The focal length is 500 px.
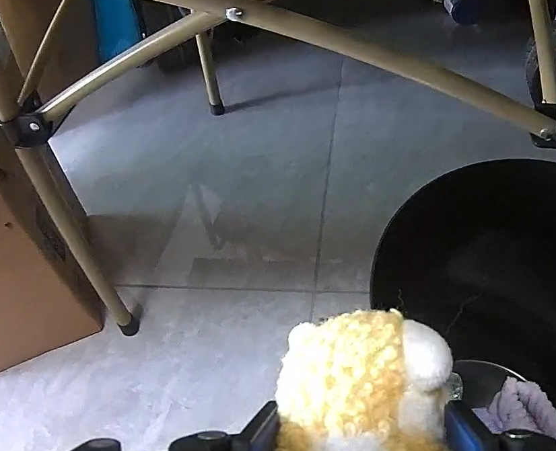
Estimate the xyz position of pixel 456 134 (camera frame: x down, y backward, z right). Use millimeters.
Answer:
(-148, -740, 272)

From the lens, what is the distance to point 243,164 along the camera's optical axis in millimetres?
750

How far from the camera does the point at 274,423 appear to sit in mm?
116

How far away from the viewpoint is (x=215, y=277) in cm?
61.9

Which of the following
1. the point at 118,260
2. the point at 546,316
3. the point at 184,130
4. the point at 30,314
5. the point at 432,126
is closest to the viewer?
the point at 546,316

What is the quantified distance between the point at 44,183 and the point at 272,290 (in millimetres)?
299

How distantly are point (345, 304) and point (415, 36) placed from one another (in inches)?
25.75

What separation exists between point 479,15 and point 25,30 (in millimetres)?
933

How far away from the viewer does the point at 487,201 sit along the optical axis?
325 millimetres

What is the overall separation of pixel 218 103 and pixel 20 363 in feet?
1.67

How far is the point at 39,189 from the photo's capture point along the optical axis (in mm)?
402

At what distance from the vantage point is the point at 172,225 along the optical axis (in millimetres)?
689

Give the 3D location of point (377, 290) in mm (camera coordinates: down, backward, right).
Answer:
(35, -263, 53)

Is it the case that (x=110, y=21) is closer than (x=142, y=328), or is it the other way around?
(x=142, y=328)

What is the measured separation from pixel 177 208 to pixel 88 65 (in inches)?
19.31

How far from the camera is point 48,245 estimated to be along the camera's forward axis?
495 mm

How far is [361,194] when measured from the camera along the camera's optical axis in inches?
26.65

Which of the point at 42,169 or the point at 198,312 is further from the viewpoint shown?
the point at 198,312

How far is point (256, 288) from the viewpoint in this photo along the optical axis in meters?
0.60

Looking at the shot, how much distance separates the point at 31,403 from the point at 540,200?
1.913 feet

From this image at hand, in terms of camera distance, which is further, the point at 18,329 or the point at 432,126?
the point at 432,126

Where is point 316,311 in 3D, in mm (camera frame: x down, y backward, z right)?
(98, -565, 43)

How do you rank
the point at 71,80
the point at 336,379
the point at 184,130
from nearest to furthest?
1. the point at 336,379
2. the point at 184,130
3. the point at 71,80
